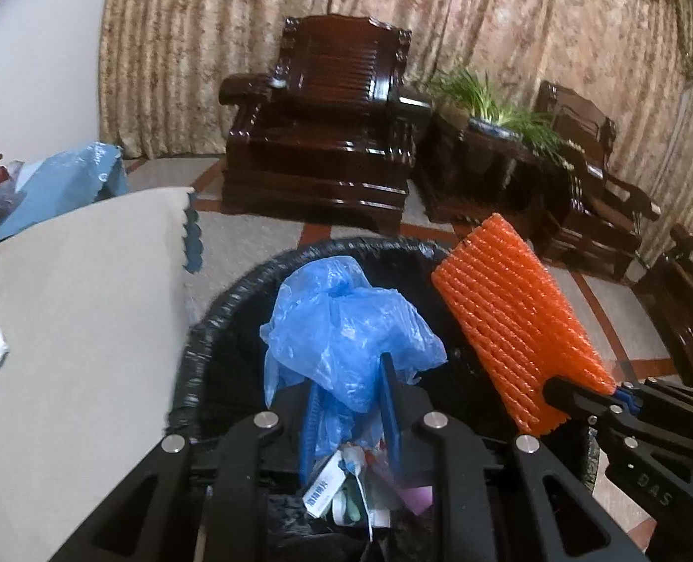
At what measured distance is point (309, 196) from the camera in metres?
1.205

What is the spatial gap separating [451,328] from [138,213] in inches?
17.20

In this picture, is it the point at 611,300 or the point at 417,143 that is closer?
the point at 611,300

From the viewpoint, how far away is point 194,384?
0.166m

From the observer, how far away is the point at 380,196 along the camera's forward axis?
1.190 metres

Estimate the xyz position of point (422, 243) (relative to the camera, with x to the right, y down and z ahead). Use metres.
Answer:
(0.077, -0.039, 0.303)

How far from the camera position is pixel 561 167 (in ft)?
3.895

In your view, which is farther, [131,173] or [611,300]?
[131,173]

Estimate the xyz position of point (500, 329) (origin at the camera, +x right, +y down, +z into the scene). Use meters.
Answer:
(0.087, 0.027, 0.157)

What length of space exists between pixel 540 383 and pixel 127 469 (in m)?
0.261

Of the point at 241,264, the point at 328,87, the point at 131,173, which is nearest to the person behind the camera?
the point at 241,264

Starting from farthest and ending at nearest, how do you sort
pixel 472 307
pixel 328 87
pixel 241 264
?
1. pixel 328 87
2. pixel 241 264
3. pixel 472 307

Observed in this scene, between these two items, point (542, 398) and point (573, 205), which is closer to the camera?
point (542, 398)

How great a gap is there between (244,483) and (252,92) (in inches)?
49.13

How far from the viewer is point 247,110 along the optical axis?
3.535ft

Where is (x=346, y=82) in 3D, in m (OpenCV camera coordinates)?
(-0.005, -1.072, 1.401)

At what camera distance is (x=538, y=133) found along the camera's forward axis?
3.982 ft

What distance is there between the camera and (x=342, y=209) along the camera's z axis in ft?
4.229

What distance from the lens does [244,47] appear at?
143.0 centimetres

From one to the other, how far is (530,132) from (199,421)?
169.9 cm

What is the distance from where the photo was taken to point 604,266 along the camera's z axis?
1348 mm

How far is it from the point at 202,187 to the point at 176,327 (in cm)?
150.5

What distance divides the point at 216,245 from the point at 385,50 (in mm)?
1328
